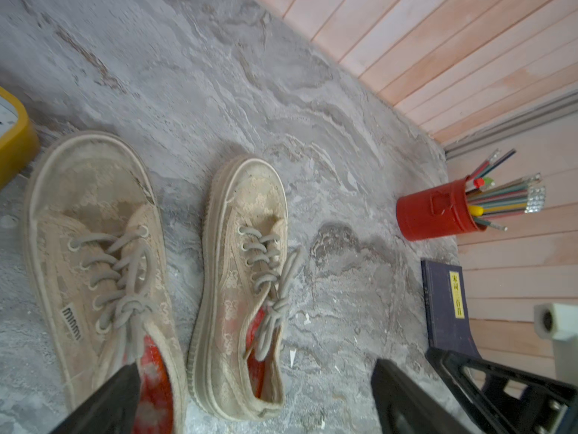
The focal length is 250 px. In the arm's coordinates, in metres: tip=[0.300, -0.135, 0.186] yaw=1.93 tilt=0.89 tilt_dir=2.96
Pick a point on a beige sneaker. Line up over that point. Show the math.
Beige sneaker: at (94, 250)
Spot straight below the gripper: (174, 336)
Error right in the image ≈ -0.058 m
Error up in the image ≈ 0.056 m
Image right, in the arm's axes = (cos(yaw), sin(yaw)) = (cos(1.93), sin(1.93)) = (-0.352, 0.936)
Image up, in the arm's axes = (-sin(yaw), cos(yaw)) = (-0.936, -0.352)
Move = error right * image right + error up * image up = -0.058 * (-0.352, 0.936) + 0.056 * (-0.936, -0.352) = (-0.032, -0.074) m
Goal = tip + move = (0.300, -0.135) + (-0.032, -0.074) = (0.268, -0.209) m
Length of the move = sqrt((-0.032)^2 + (-0.074)^2) = 0.081 m
Lined up to begin with (within 0.02 m)? 0.081 >= 0.02, so no
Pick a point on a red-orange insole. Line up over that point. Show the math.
Red-orange insole: at (151, 432)
Spot straight below the gripper: (174, 336)
Error right in the image ≈ -0.014 m
Error up in the image ≈ -0.050 m
Image right, in the arm's axes = (cos(yaw), sin(yaw)) = (cos(1.93), sin(1.93)) = (-0.352, 0.936)
Image up, in the arm's axes = (-sin(yaw), cos(yaw)) = (-0.936, -0.352)
Move = error right * image right + error up * image up = -0.014 * (-0.352, 0.936) + (-0.050) * (-0.936, -0.352) = (0.052, 0.004) m
Goal = tip + move = (0.300, -0.135) + (0.052, 0.004) = (0.352, -0.131) m
Length of the move = sqrt(0.052^2 + 0.004^2) = 0.052 m
Lined up to begin with (within 0.02 m)? 0.052 >= 0.02, so no
